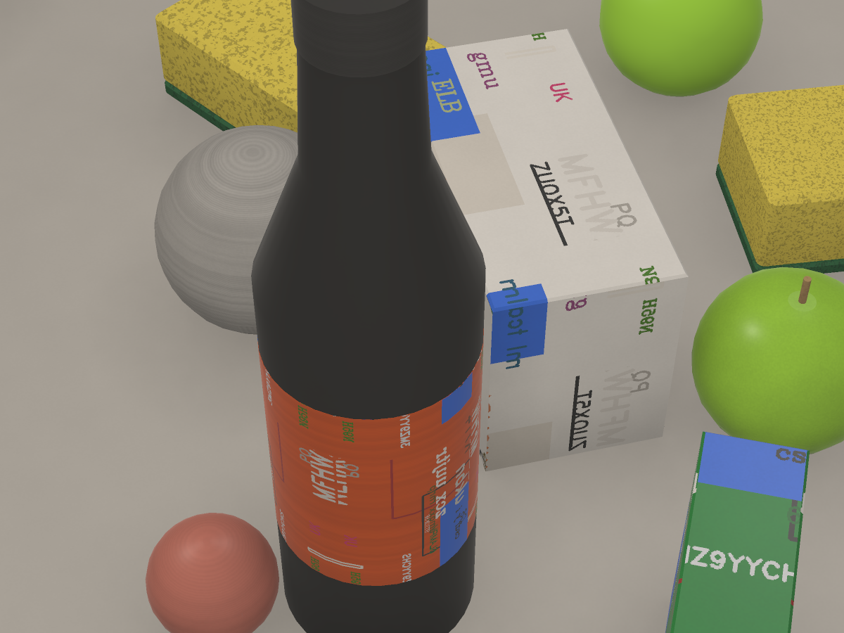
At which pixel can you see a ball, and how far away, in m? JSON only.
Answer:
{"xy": [212, 576], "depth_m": 0.495}

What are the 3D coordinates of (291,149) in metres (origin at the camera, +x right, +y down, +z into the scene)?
(-0.044, -0.056, 0.571)

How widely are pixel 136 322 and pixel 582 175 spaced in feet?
0.57

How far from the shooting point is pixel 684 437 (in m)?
0.58

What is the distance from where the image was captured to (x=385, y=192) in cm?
39.7

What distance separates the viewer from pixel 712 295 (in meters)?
0.62

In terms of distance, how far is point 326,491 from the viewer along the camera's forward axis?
1.511ft

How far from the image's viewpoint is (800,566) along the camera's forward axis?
1.777ft

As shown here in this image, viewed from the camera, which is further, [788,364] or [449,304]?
[788,364]

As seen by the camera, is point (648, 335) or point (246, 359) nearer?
point (648, 335)

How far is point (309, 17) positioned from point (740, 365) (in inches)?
8.95

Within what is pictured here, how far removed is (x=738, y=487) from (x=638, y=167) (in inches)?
9.19

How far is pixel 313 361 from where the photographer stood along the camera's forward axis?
0.42 m

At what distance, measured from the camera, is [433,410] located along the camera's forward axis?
0.44 m

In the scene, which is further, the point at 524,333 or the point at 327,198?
the point at 524,333

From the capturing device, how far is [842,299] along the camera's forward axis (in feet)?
1.78

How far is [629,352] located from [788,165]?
116 millimetres

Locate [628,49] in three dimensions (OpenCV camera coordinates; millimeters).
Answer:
(81, -104, 668)
